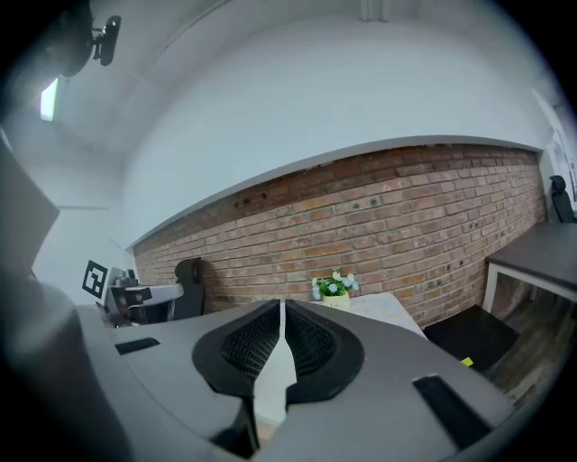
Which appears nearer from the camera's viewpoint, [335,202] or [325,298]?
[325,298]

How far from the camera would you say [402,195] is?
0.527m

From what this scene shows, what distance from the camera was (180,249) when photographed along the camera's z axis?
988 mm

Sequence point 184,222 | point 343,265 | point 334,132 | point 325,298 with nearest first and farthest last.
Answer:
point 334,132 → point 325,298 → point 343,265 → point 184,222

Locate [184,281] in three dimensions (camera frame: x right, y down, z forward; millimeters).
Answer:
(-726, 354, 797)

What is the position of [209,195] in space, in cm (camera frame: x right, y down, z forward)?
(-42.5, -20.0, 67.6)

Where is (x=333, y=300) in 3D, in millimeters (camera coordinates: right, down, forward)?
(201, 303, 545)

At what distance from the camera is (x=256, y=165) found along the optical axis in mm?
585

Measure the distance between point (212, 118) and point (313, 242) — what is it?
3.272ft

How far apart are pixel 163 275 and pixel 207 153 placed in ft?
4.374

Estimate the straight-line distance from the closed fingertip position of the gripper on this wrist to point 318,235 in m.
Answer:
0.575

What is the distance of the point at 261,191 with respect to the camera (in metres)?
0.739

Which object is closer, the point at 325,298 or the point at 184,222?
the point at 325,298

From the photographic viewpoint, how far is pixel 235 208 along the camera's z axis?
0.795 m

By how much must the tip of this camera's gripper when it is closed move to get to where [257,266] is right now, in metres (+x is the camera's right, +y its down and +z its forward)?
(-0.166, 0.149, 0.659)

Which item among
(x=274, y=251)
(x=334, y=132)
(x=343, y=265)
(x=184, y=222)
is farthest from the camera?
(x=184, y=222)

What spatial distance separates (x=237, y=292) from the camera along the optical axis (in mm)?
818

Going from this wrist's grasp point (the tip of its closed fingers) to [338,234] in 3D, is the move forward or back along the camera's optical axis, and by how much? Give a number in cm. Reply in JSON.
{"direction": "forward", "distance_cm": 52.3}

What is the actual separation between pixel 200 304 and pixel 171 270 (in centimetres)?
75.8

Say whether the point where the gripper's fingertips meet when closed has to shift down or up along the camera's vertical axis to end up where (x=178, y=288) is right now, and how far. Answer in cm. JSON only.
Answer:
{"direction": "down", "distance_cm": 4.4}

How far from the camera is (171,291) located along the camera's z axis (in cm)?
17.8

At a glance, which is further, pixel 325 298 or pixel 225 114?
pixel 225 114

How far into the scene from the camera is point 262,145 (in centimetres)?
57.2

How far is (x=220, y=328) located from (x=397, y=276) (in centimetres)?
76.7

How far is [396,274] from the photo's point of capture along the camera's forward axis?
0.546 m

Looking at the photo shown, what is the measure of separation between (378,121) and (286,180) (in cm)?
51.7

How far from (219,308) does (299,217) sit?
874 millimetres
